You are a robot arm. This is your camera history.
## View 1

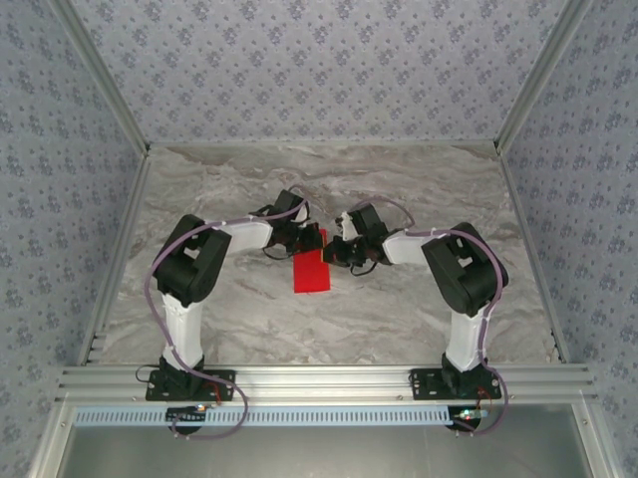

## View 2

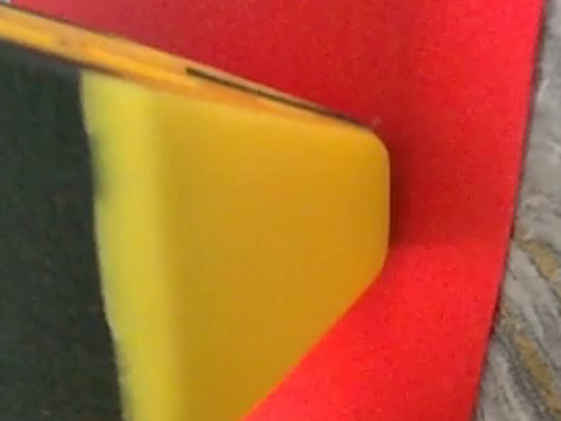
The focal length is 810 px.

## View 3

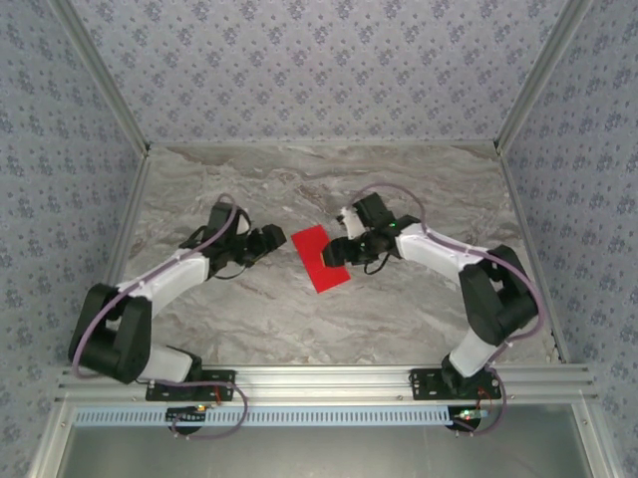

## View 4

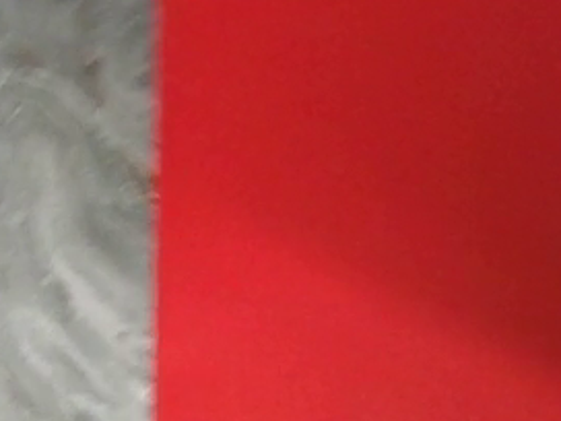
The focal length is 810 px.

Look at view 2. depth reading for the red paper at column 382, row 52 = 9.2 cm.
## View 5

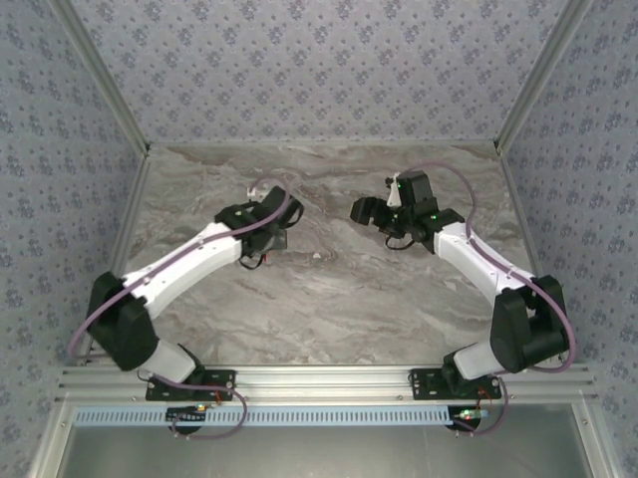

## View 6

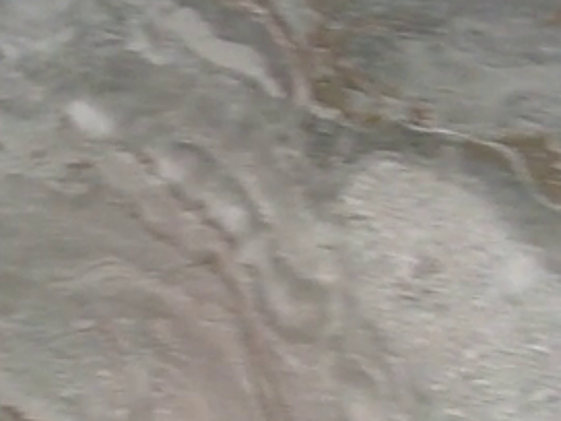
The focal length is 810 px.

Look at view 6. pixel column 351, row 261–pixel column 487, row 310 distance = 4.8 cm.
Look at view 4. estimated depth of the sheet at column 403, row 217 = 15.8 cm.
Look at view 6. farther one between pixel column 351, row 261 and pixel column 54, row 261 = Pixel column 54, row 261.
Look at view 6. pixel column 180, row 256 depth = 30.8 cm.
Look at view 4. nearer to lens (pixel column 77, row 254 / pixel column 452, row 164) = Pixel column 452, row 164.
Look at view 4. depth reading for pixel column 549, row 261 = 14.5 cm.
